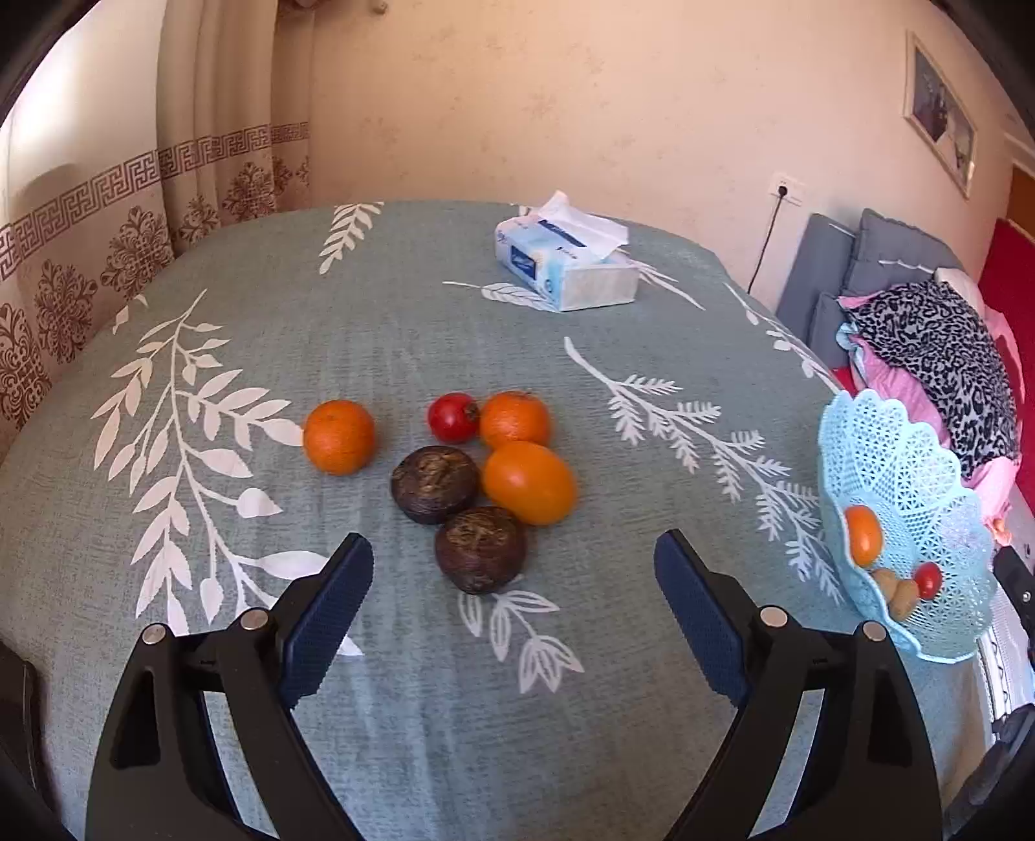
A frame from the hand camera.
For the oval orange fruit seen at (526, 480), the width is 4 cm.
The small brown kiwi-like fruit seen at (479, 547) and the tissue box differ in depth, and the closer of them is the small brown kiwi-like fruit.
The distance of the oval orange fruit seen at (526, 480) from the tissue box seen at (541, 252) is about 23 cm.
